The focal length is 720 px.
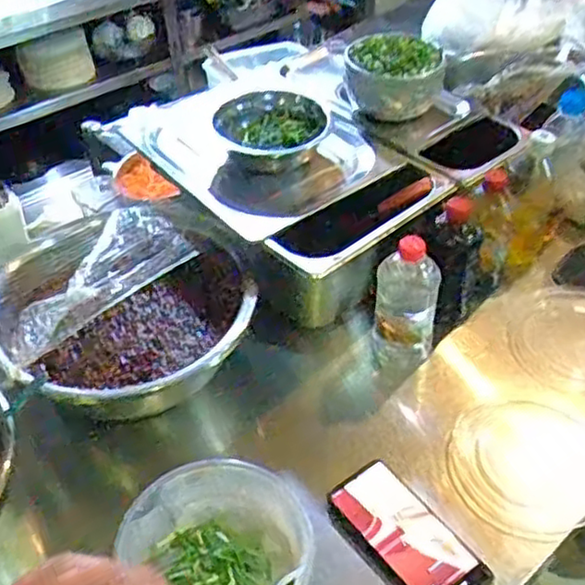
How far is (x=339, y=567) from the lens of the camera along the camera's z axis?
0.68m

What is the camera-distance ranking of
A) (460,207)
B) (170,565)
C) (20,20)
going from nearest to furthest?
(170,565)
(460,207)
(20,20)

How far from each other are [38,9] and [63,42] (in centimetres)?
12.9

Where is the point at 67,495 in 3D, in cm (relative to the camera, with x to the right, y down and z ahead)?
(-26.5, 24.0, 83.9)

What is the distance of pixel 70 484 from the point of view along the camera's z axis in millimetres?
842

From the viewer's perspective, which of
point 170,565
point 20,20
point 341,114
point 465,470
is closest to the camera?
point 170,565

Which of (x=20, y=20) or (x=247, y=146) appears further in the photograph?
(x=20, y=20)

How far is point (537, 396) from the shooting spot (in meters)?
0.93

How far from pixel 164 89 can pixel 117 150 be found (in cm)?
113.6

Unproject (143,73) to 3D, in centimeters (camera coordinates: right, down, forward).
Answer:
(-51.1, -75.3, 244.1)

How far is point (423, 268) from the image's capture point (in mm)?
819

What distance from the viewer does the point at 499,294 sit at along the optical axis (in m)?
0.95

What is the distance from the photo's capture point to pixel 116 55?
2.42m

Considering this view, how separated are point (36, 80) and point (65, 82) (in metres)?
0.10

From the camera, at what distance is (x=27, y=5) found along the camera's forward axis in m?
2.35

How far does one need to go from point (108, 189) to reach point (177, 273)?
0.29 m

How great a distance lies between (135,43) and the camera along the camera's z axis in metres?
2.41

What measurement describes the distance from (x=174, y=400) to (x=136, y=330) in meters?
0.11

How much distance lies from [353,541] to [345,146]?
1.696 ft

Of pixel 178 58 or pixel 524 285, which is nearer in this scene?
pixel 524 285

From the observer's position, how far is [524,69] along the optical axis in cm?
130.0

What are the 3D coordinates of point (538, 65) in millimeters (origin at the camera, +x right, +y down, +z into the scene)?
(438, -406, 1284)
